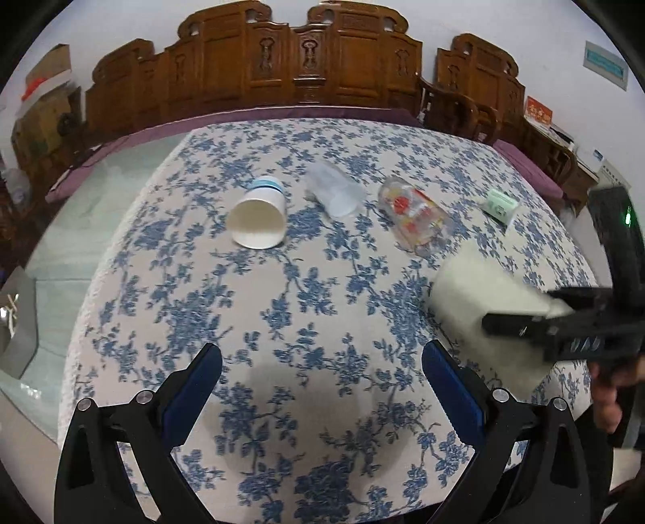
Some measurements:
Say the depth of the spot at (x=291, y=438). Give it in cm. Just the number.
17.3
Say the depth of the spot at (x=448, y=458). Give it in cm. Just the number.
15.7
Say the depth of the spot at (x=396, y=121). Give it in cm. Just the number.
94.7
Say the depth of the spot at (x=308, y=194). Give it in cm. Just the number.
36.4
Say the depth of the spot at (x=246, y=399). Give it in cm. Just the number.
19.1
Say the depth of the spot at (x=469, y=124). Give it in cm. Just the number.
65.4
